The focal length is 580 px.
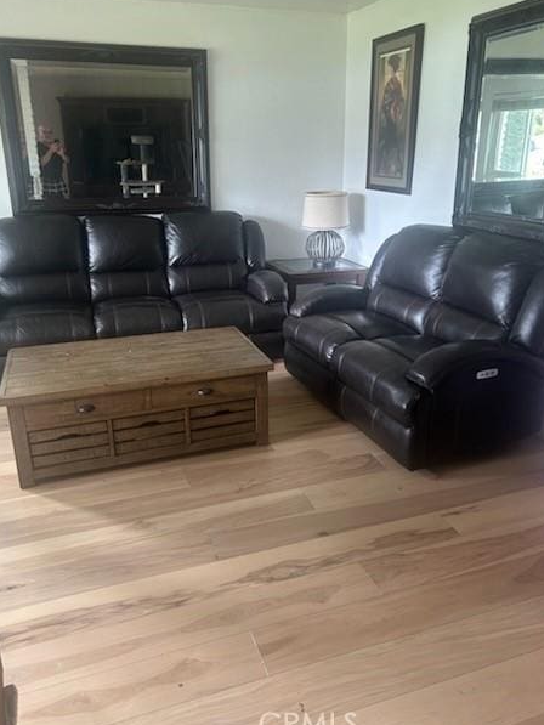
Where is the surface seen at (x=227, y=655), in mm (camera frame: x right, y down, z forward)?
(-133, 875, 1754)

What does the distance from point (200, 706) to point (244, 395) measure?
4.92 ft

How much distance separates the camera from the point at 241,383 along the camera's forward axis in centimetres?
284

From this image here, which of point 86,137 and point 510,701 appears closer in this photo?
point 510,701

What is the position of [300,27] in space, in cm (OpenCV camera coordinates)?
(22, -259, 445)

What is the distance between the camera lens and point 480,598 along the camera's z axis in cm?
197

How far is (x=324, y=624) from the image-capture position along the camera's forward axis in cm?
186

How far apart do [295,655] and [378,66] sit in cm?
402

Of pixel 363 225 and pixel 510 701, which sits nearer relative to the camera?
pixel 510 701

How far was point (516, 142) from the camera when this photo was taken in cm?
314

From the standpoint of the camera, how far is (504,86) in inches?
125

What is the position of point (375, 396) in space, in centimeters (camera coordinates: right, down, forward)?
(50, 16, 278)

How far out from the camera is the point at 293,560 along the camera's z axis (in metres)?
2.15

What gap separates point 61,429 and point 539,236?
2575 mm

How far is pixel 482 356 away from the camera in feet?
8.56

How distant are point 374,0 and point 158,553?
13.1ft

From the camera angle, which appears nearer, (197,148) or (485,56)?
(485,56)

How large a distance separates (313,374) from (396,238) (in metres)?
1.11

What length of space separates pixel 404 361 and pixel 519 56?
176 cm

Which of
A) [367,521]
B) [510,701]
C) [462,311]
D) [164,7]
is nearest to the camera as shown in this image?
[510,701]

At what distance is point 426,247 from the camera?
11.4ft

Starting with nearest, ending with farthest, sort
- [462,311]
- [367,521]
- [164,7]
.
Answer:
[367,521], [462,311], [164,7]

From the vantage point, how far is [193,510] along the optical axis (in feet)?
8.07
